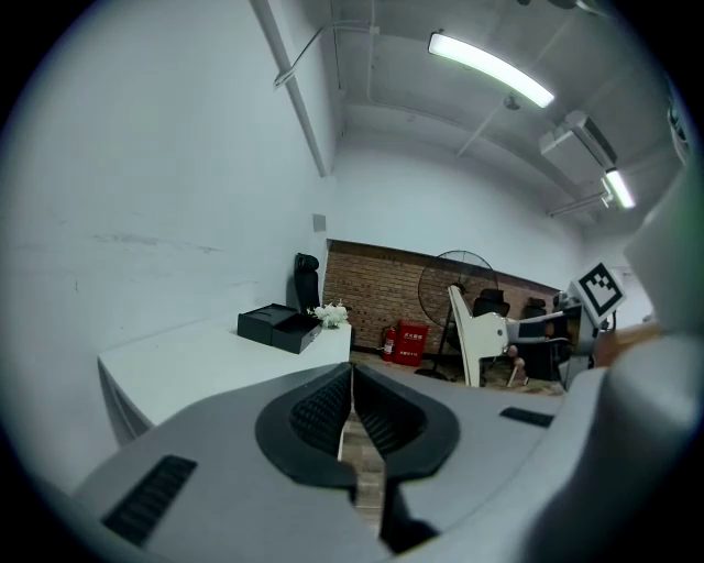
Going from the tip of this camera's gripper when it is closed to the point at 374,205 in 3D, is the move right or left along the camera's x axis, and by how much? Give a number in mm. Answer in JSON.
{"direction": "right", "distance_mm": 283}

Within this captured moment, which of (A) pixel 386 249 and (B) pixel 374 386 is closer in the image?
(B) pixel 374 386

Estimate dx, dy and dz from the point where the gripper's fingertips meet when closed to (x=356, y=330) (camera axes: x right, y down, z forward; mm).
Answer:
(64, 621, 2127)

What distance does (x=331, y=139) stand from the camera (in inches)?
63.92

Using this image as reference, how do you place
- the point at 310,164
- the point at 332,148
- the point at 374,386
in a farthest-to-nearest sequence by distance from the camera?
the point at 332,148 → the point at 310,164 → the point at 374,386

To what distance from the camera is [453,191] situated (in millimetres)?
1953

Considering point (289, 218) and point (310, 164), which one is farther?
point (310, 164)

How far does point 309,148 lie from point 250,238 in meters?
1.13

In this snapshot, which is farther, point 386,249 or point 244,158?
point 386,249

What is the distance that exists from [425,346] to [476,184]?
8.433 feet

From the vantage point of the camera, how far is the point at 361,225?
79.33 inches

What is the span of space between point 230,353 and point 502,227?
3229mm

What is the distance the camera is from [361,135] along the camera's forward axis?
198.0cm

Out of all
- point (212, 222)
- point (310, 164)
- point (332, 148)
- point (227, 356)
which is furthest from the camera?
point (332, 148)

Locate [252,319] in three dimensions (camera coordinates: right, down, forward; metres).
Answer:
(-0.346, 0.132, 0.522)

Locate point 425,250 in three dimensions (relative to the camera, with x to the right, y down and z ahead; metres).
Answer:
(0.941, -0.407, 2.006)

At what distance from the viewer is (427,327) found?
6.544 feet

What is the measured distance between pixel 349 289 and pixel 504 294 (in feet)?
8.26

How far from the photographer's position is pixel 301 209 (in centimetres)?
147.1

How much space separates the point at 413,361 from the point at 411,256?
140.0cm

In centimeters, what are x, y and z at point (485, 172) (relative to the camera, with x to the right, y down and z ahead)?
(213.3, -175.3, 192.8)

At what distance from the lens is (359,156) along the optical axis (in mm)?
1985

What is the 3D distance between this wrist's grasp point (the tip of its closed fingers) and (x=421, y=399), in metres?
0.06

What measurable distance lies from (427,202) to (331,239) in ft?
4.46

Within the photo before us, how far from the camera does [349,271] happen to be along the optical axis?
2209 millimetres

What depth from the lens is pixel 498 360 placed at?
6.757 ft

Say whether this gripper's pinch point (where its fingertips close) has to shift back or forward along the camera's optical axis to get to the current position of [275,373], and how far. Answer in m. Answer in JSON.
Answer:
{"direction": "forward", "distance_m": 0.267}
